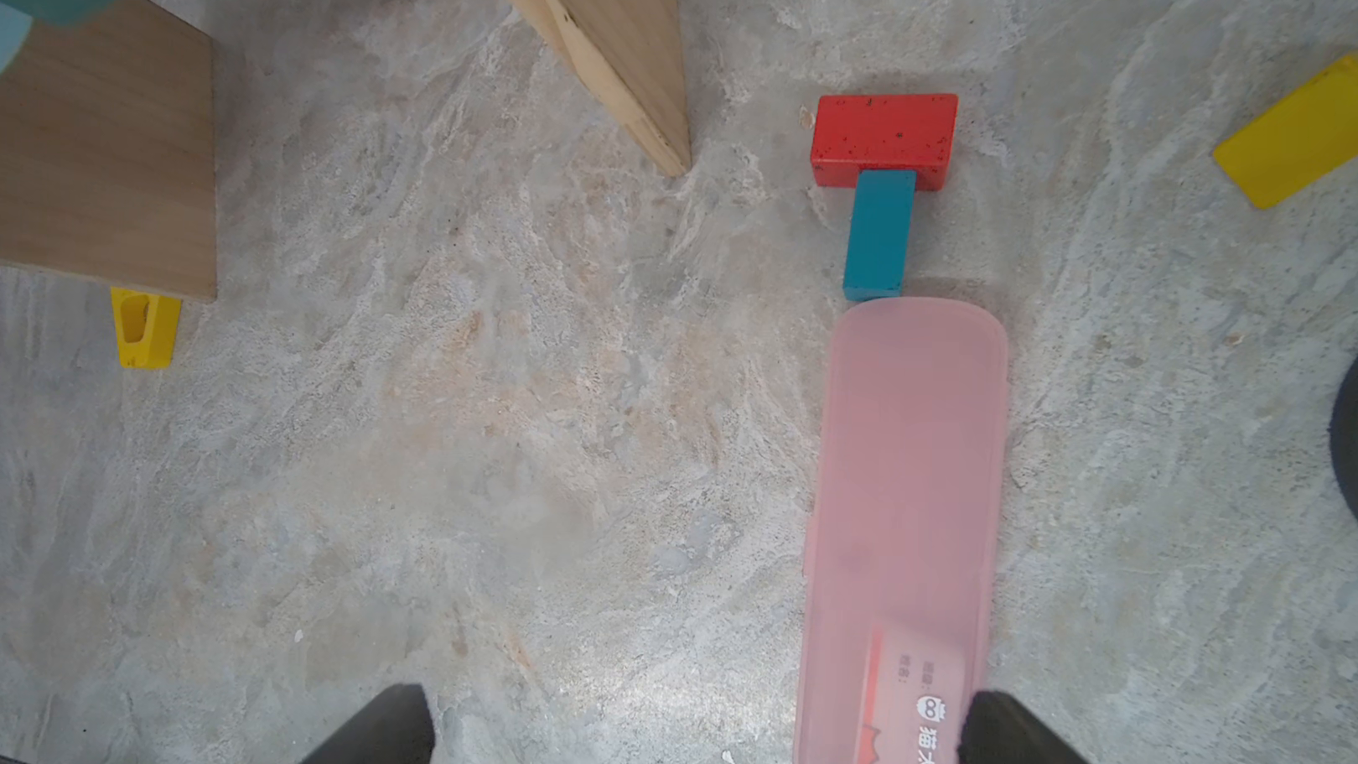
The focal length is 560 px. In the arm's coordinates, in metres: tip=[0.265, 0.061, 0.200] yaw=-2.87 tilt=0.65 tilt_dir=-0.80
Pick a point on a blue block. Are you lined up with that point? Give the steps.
Blue block: pixel (882, 209)
Where the gripper would land if lowered vertically: (829, 541)
Gap right in the picture ≈ 0.027 m
Gap up in the picture ≈ 0.139 m
Picture right, in the arm's axes = (cos(yaw), sin(yaw)) = (cos(-2.87), sin(-2.87)) = (-0.963, -0.268)
Picture up, in the arm's axes = (-sin(yaw), cos(yaw)) = (0.268, -0.963)
Move = gap right × picture right + gap up × picture up = 0.027 × (-0.963, -0.268) + 0.139 × (0.268, -0.963) = (0.011, -0.141) m
New position = tip + move = (0.265, 0.061) + (0.011, -0.141) = (0.276, -0.080) m
Distance to move = √(0.011² + (-0.141)²) = 0.141 m
Lined up (within 0.02 m)? 0.141 ≥ 0.02, so no
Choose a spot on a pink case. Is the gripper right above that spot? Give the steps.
Pink case: pixel (915, 397)
Where the gripper would land if lowered vertically: (829, 541)
Gap right in the picture ≈ 0.039 m
Gap up in the picture ≈ 0.062 m
Picture right, in the arm's axes = (cos(yaw), sin(yaw)) = (cos(-2.87), sin(-2.87)) = (-0.963, -0.268)
Picture up, in the arm's axes = (-sin(yaw), cos(yaw)) = (0.268, -0.963)
Move = gap right × picture right + gap up × picture up = 0.039 × (-0.963, -0.268) + 0.062 × (0.268, -0.963) = (-0.021, -0.070) m
New position = tip + move = (0.265, 0.061) + (-0.021, -0.070) = (0.244, -0.009) m
Distance to move = √((-0.021)² + (-0.070)²) = 0.073 m
Lined up (within 0.02 m)? 0.073 ≥ 0.02, so no
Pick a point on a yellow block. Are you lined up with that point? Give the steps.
Yellow block: pixel (1357, 101)
Where the gripper would land if lowered vertically: (829, 541)
Gap right in the picture ≈ 0.183 m
Gap up in the picture ≈ 0.155 m
Picture right, in the arm's axes = (cos(yaw), sin(yaw)) = (cos(-2.87), sin(-2.87)) = (-0.963, -0.268)
Picture up, in the arm's axes = (-sin(yaw), cos(yaw)) = (0.268, -0.963)
Move = gap right × picture right + gap up × picture up = 0.183 × (-0.963, -0.268) + 0.155 × (0.268, -0.963) = (-0.135, -0.198) m
New position = tip + move = (0.265, 0.061) + (-0.135, -0.198) = (0.130, -0.137) m
Distance to move = √((-0.135)² + (-0.198)²) = 0.240 m
Lined up (within 0.02 m)? 0.240 ≥ 0.02, so no
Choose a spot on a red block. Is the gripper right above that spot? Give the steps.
Red block: pixel (871, 132)
Where the gripper would land if lowered vertically: (829, 541)
Gap right in the picture ≈ 0.023 m
Gap up in the picture ≈ 0.170 m
Picture right, in the arm's axes = (cos(yaw), sin(yaw)) = (cos(-2.87), sin(-2.87)) = (-0.963, -0.268)
Picture up, in the arm's axes = (-sin(yaw), cos(yaw)) = (0.268, -0.963)
Move = gap right × picture right + gap up × picture up = 0.023 × (-0.963, -0.268) + 0.170 × (0.268, -0.963) = (0.023, -0.170) m
New position = tip + move = (0.265, 0.061) + (0.023, -0.170) = (0.288, -0.109) m
Distance to move = √(0.023² + (-0.170)²) = 0.172 m
Lined up (within 0.02 m)? 0.172 ≥ 0.02, so no
